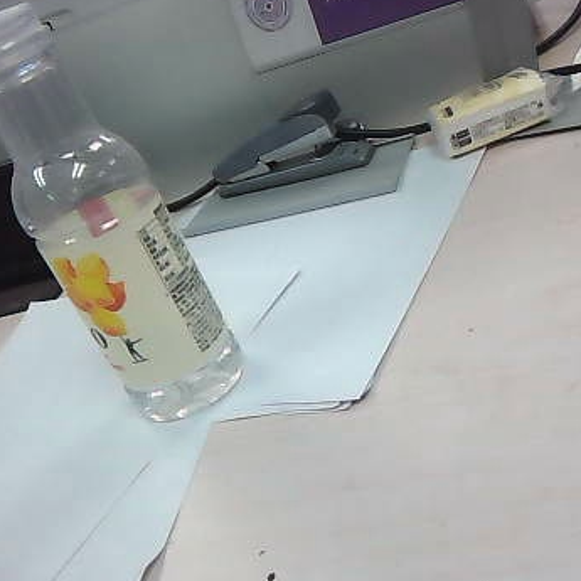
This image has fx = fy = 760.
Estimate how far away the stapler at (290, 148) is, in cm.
59.0
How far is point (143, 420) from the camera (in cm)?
41.5
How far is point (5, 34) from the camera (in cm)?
31.3
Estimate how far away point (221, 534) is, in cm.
32.1
